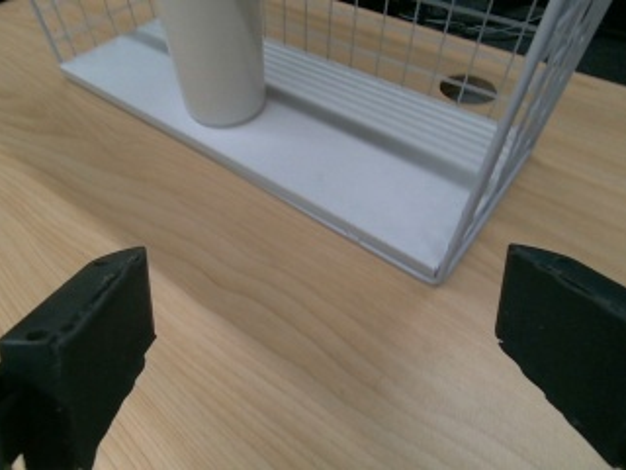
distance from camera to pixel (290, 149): 12.0 inches
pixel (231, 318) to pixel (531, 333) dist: 7.1 inches
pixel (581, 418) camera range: 3.0 inches
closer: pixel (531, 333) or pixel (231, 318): pixel (531, 333)
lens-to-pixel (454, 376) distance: 8.7 inches
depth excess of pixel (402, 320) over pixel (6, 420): 7.4 inches
